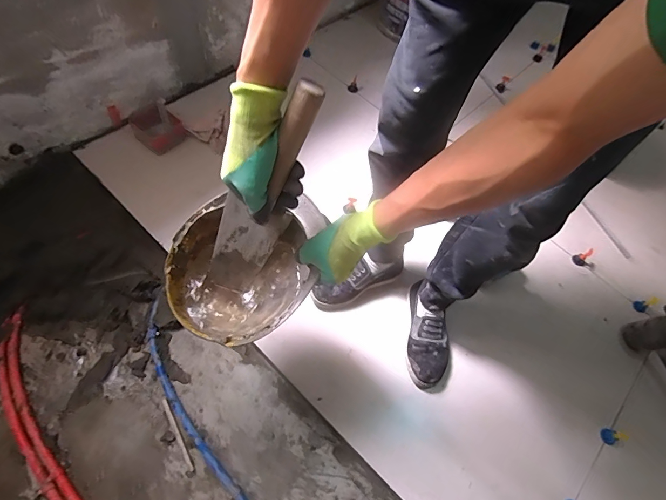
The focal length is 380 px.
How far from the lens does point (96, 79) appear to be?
35.38 inches

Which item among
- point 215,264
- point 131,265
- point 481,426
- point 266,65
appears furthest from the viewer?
point 131,265

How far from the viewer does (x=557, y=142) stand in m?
0.286

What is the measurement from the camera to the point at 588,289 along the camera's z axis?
0.979m

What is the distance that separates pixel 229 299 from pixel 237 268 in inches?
2.05

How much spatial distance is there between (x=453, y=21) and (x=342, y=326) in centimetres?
60.3

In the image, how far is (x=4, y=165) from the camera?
2.826 ft

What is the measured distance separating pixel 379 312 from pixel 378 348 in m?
0.084

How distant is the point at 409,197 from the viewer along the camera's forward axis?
407 mm

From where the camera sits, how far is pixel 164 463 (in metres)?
0.681

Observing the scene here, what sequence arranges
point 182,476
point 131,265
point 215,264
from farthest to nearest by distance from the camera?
point 131,265 → point 182,476 → point 215,264

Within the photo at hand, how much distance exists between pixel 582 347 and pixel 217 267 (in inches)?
33.69

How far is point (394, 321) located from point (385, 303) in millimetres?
46

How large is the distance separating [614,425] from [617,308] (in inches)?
11.72

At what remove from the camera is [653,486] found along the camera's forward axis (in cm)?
77.1

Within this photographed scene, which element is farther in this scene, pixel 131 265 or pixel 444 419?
pixel 131 265

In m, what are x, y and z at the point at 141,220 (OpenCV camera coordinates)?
(-0.470, -0.069, 0.915)

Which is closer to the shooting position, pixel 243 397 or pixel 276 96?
pixel 276 96

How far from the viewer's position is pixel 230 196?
1.761 feet

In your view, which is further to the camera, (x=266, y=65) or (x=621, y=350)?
(x=621, y=350)

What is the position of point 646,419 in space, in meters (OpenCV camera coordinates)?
(0.689, 0.376, 0.819)

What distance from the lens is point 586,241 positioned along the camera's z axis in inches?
41.02

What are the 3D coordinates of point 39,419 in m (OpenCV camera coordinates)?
(-0.561, 0.325, 0.682)
